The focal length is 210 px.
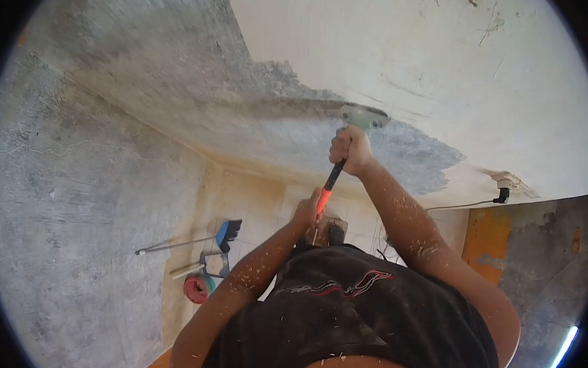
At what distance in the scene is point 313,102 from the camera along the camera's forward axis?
40.3cm

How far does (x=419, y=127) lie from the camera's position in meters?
0.356

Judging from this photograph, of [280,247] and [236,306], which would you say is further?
[280,247]

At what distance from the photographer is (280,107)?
0.462m

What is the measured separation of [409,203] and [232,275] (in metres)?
0.375

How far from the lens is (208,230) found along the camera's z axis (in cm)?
181.3

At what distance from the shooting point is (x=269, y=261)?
0.417 meters

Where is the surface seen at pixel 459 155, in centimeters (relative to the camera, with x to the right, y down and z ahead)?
(41.0, -7.5, 38.1)

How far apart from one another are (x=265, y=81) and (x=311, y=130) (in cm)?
22.7

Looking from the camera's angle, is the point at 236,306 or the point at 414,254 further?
the point at 414,254

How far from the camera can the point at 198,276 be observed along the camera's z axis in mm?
1740

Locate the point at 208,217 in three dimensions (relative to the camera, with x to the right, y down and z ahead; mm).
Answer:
(-788, 304, 1767)

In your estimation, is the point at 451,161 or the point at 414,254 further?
the point at 451,161

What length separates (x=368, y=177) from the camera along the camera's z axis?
382mm

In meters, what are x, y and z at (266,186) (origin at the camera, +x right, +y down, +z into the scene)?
(-0.254, 0.021, 1.873)

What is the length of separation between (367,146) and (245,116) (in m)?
0.363

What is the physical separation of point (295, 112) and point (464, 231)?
7.354 feet

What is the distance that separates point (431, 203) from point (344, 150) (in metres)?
0.810

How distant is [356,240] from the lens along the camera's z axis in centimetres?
175.8

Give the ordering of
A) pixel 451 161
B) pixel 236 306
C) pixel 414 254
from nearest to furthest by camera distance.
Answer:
pixel 236 306 → pixel 414 254 → pixel 451 161

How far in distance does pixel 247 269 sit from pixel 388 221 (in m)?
0.301

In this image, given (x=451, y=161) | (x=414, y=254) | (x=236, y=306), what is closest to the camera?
(x=236, y=306)

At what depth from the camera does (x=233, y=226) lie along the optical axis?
1.832 metres
